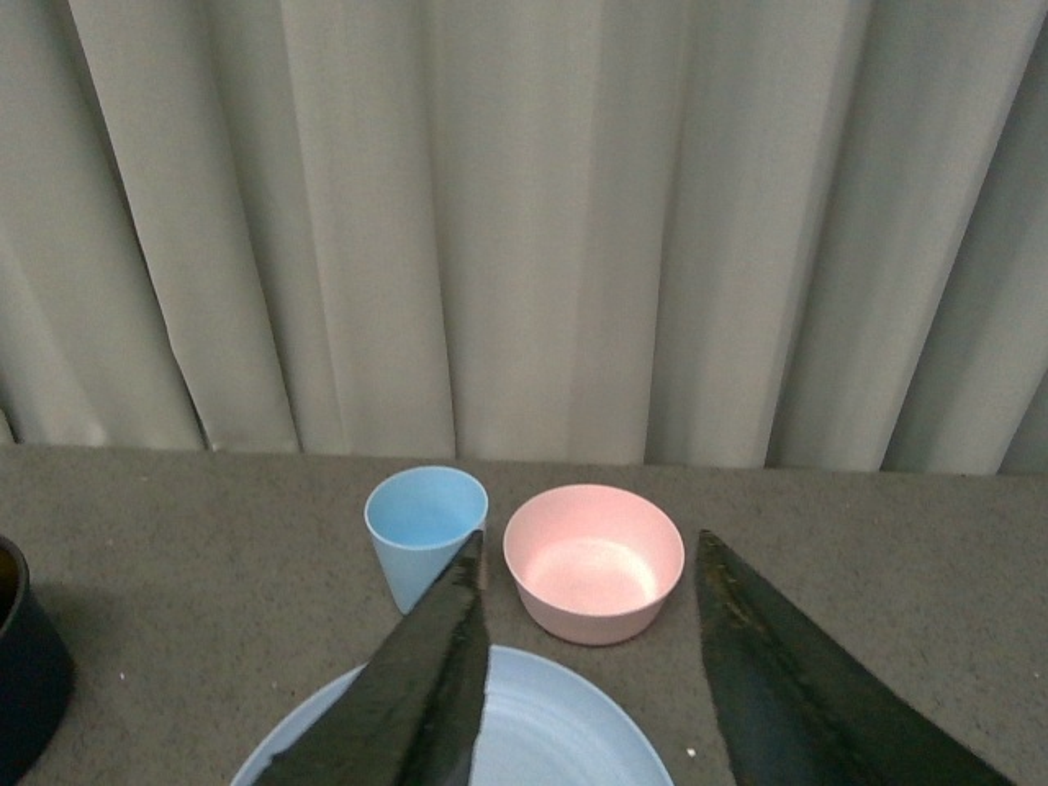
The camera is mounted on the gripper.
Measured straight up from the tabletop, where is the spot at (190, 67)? Its height is 31.3 cm.
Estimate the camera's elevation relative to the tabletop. It's 34.9 cm up.
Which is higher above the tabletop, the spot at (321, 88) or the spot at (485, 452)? The spot at (321, 88) is higher.
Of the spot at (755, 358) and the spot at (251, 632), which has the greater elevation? The spot at (755, 358) is higher.
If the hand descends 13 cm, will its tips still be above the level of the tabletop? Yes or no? Yes.
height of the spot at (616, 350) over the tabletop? It's 11.2 cm up.
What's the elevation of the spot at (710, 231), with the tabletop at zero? Its height is 20.3 cm.
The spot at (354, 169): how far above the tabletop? It's 25.1 cm up.
